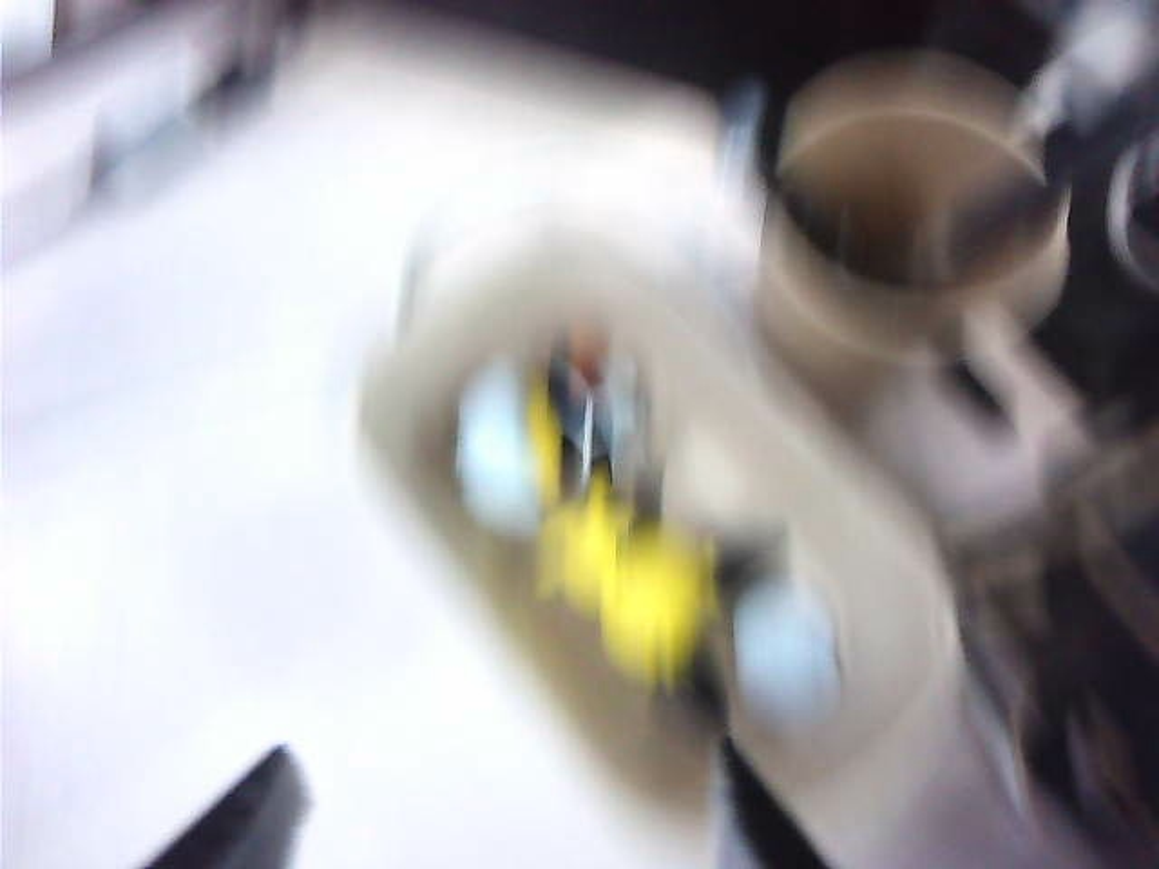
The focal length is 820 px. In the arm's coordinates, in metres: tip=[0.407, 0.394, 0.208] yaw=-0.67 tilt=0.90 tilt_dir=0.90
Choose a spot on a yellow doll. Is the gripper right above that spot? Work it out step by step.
Yellow doll: at (627, 572)
Going straight down, the gripper lands at: (564, 742)
Offset right in the picture: about 0.018 m
Offset up in the picture: about 0.046 m
Picture right, in the arm's axes = (cos(yaw), sin(yaw)) = (cos(-0.67), sin(-0.67)) = (0.784, -0.621)
Picture up, in the arm's axes = (-sin(yaw), cos(yaw)) = (0.621, 0.784)
Move = offset right * picture right + offset up * picture up = 0.018 * (0.784, -0.621) + 0.046 * (0.621, 0.784) = (0.043, 0.025) m
New position = tip + move = (0.407, 0.394) + (0.043, 0.025) = (0.450, 0.419) m
Distance to move = sqrt(0.043^2 + 0.025^2) = 0.050 m
Lined up (within 0.02 m)? 0.050 >= 0.02, so no
